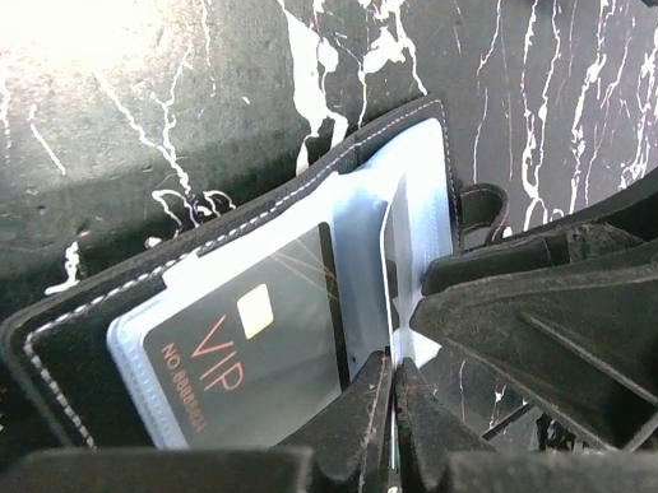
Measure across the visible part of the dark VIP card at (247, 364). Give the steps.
Actual size ≈ 5.9 cm
Edge pixels: (173, 411), (338, 308)
Apparent size = √((338 - 173)² + (411 - 308)²) = 195 px
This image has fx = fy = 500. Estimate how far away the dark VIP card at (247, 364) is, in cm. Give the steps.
Depth = focal length · actual size / apparent size = 500 · 5.9 / 195 = 15.1 cm
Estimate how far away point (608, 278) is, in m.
0.139
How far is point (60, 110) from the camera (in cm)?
10.2
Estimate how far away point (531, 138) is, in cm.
24.0
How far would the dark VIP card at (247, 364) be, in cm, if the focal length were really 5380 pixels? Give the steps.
Depth = focal length · actual size / apparent size = 5380 · 5.9 / 195 = 162.8 cm
